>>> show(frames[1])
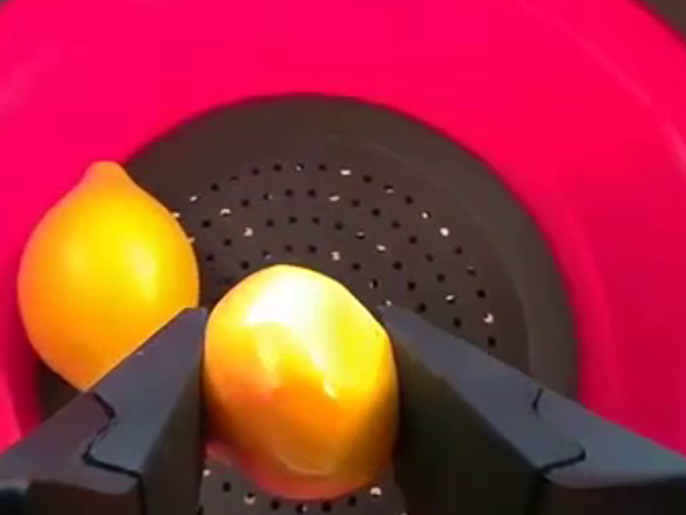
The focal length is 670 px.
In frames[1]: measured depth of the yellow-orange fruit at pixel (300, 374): 8.5 cm
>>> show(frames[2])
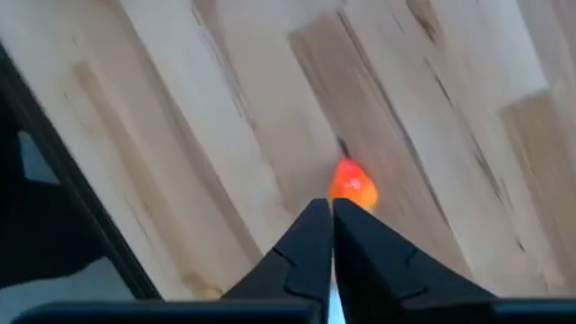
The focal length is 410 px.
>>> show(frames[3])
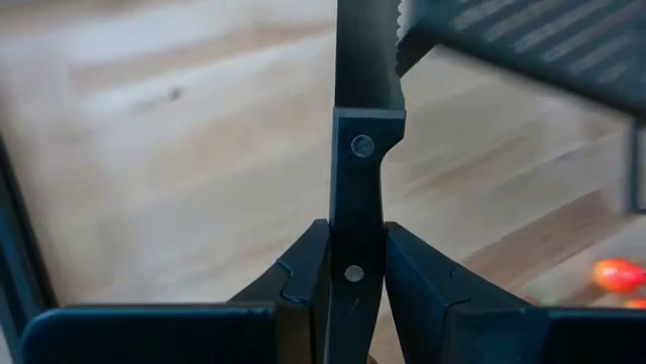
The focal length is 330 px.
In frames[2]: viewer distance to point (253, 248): 30.9 cm
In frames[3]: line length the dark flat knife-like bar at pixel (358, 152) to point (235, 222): 17.5 cm
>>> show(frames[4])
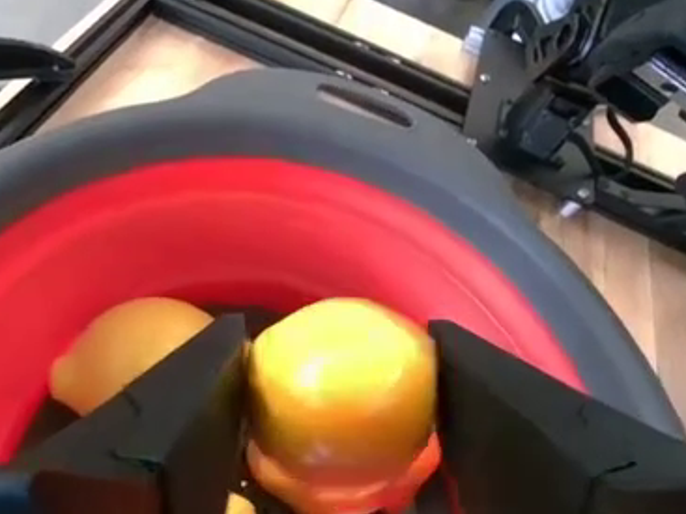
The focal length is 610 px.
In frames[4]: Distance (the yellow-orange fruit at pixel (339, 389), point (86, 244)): 10.9 cm
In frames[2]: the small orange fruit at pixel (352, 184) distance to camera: 25.7 cm
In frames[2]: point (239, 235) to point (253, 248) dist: 1.4 cm
